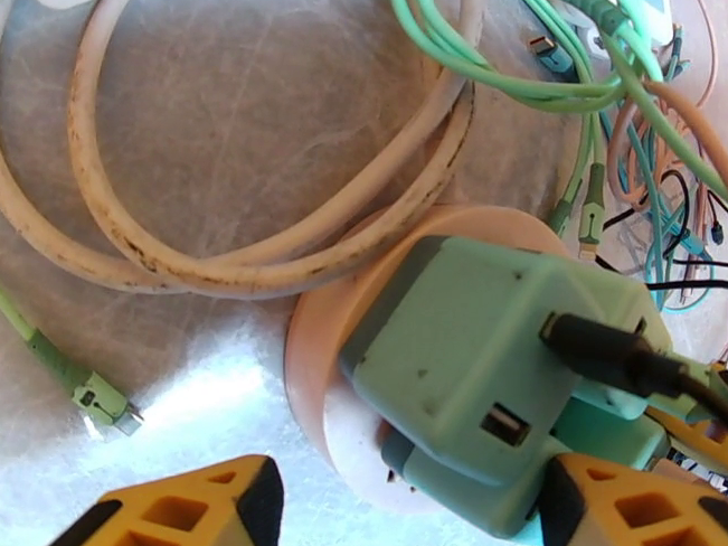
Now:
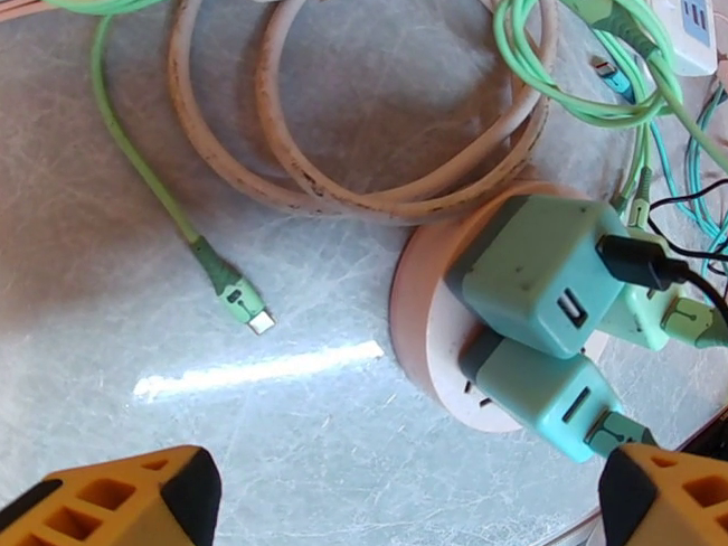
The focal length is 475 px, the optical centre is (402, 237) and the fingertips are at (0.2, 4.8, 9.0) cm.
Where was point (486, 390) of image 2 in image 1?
[414, 484]
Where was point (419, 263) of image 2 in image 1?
[307, 338]
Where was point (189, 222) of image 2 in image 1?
[20, 313]
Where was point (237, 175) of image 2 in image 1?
[56, 249]
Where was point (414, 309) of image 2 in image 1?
[308, 396]
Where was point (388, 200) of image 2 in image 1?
[250, 264]
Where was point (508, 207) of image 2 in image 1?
[414, 259]
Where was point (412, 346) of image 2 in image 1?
[314, 434]
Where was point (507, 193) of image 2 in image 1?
[416, 232]
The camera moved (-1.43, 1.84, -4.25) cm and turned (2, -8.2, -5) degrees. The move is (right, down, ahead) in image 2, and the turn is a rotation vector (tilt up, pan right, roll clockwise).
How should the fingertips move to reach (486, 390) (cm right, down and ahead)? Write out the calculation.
Match in image 1: (414, 484)
Lens distortion: too large to triangulate
Estimated depth ≈ 14.3 cm
Right of the camera ≈ 2.7 cm
Down from the camera ≈ 4.9 cm
Offset = (right, down, depth) − fingertips = (2.7, 4.9, 14.3) − (0.2, 4.8, 9.0) = (2.5, 0.1, 5.3) cm
Would closing now pinch that exact spot? no
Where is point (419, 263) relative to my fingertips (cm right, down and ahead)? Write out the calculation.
Match in image 1: (307, 338)
Lens distortion: small
Without the rotation = (307, 338) rotated by (-2, 8.2, 5) degrees = (367, 348)
Parallax in y = 348 − 263 = 85 px
Pixels from centre = 348 − 237 = 111 px
Depth = (focal length × move down − pixels from centre × move ahead) ÷ parallax = (475 × 1.84 − 111 × (-4.25)) ÷ 85 = (874 − (-471.75)) ÷ 85 = 1345.75 ÷ 85 = 15.8 cm
Right of the camera = (x − centre x) × depth ÷ focal length = (419 − 402) × 15.8 ÷ 475 = 0.6 cm
Down from the camera = (y − centre y) × depth ÷ focal length = (263 − 237) × 15.8 ÷ 475 = 0.9 cm
Offset = (right, down, depth) − fingertips = (0.6, 0.9, 15.8) − (0.2, 4.8, 9.0) = (0.4, -3.9, 6.8) cm
Would closing now pinch that exact spot? no
